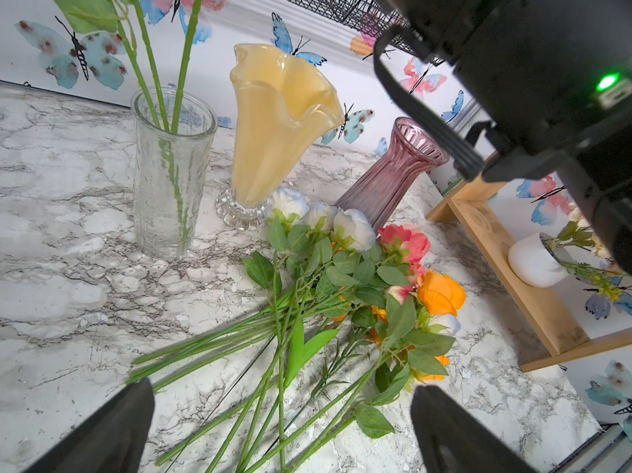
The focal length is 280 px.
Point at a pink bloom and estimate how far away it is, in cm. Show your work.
Location: (404, 240)
Edge pixels: (379, 229), (427, 252)
Size in the image = √((427 - 379)² + (252 - 229)²) = 53 px
Actual size ≈ 8.7 cm
Depth = focal length · actual size / size in the image = 280 · 8.7 / 53 = 46.0 cm
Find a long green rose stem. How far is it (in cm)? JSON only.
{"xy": [179, 92], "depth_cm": 27.1}
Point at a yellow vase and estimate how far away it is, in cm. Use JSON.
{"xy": [282, 112], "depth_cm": 29.5}
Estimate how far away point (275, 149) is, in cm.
33.8
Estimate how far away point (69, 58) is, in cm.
46.8
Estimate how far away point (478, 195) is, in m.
0.700
